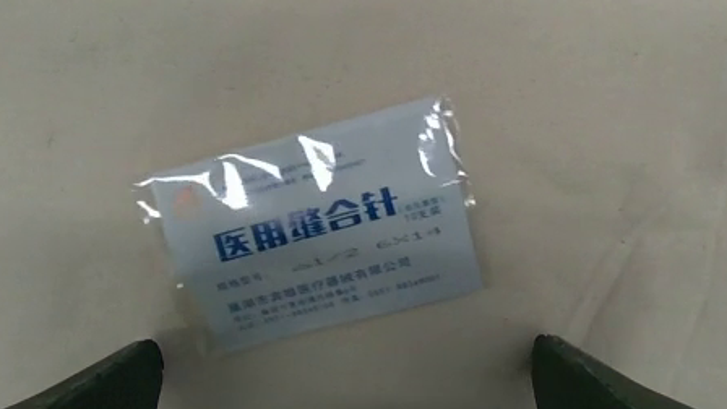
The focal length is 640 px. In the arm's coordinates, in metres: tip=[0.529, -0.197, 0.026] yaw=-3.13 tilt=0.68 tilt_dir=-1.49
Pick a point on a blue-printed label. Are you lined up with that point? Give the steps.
Blue-printed label: at (315, 224)
Spot straight below the gripper: (347, 343)
Gap right in the picture: about -0.008 m
Gap up in the picture: about 0.028 m
Picture right, in the arm's axes = (cos(yaw), sin(yaw)) = (cos(-3.13), sin(-3.13)) = (-1.000, -0.012)
Picture up, in the arm's axes = (-sin(yaw), cos(yaw)) = (0.012, -1.000)
Move = gap right * picture right + gap up * picture up = -0.008 * (-1.000, -0.012) + 0.028 * (0.012, -1.000) = (0.008, -0.028) m
Goal = tip + move = (0.529, -0.197) + (0.008, -0.028) = (0.537, -0.225) m
Distance to move = sqrt(0.008^2 + (-0.028)^2) = 0.029 m
Lined up (within 0.02 m)? 0.029 >= 0.02, so no
